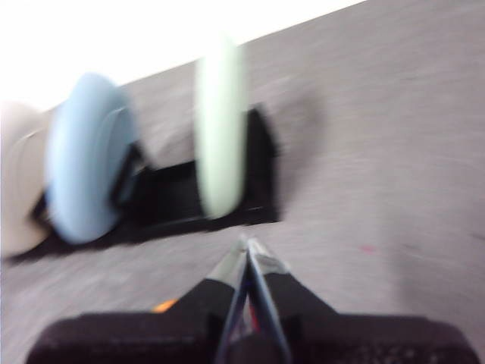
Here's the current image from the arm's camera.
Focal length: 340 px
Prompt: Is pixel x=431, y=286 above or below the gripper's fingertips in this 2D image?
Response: below

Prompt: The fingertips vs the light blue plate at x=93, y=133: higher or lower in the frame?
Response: lower

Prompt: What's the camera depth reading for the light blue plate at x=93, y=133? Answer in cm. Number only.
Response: 32.9

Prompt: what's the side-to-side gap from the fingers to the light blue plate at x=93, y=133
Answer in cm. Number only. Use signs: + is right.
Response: -14.8

